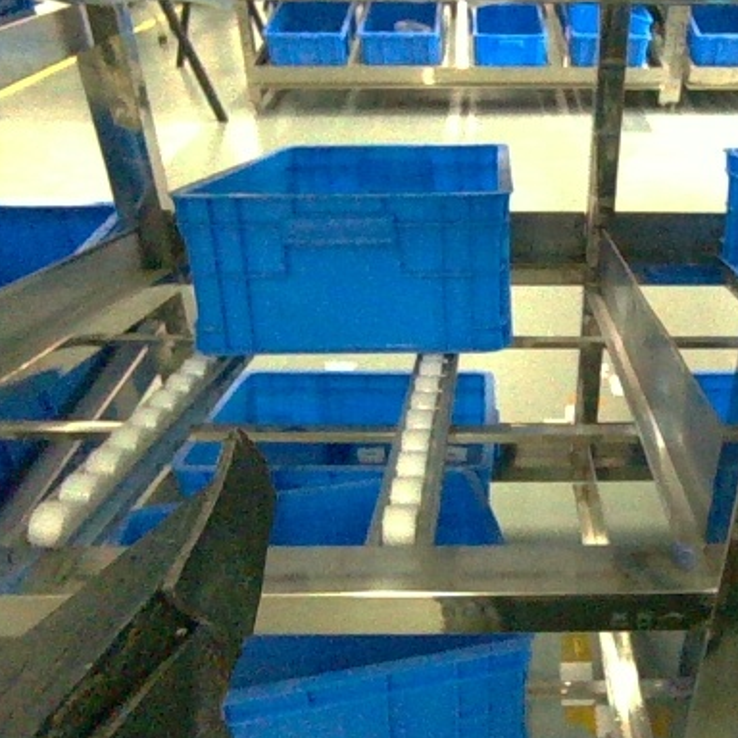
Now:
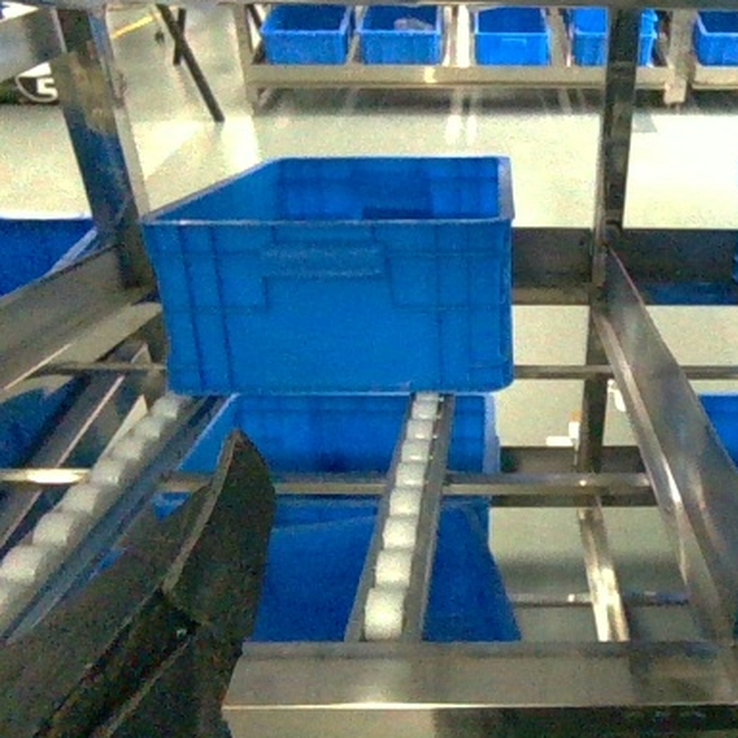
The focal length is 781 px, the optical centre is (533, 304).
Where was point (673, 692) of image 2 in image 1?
[651, 583]
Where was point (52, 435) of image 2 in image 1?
[78, 407]
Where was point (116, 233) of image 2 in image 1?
[137, 218]
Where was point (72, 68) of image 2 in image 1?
[98, 62]
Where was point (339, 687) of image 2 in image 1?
[362, 579]
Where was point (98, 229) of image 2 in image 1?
[120, 215]
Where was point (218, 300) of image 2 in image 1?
[242, 267]
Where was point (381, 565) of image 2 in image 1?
[395, 489]
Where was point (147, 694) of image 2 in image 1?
on the gripper
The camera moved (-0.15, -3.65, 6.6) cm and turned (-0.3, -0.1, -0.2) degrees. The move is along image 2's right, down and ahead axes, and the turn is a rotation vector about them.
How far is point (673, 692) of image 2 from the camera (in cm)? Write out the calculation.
Same point in image 1: (651, 583)
Lens distortion: small
Corrected for the turn = (651, 583) rotated by (0.3, 0.1, 0.2) degrees = (651, 579)
Parallax in y = 579 - 692 = -113 px
Pixels from centre = 579 - 304 = 275 px
Depth = (focal length * move down - pixels from centre * move ahead) / parallax = (781 * (-3.65) - 275 * 6.6) / (-113) = (-2850.65 - 1815) / (-113) = -4665.65 / (-113) = 41.3 cm
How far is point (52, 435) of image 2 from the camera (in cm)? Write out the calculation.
Same point in image 1: (78, 407)
Lens distortion: small
Corrected for the turn = (78, 407) rotated by (0.3, 0.1, 0.2) degrees = (80, 401)
Parallax in y = 401 - 435 = -34 px
Pixels from centre = 401 - 304 = 97 px
Depth = (focal length * move down - pixels from centre * move ahead) / parallax = (781 * (-3.65) - 97 * 6.6) / (-34) = (-2850.65 - 640.2) / (-34) = -3490.85 / (-34) = 102.7 cm
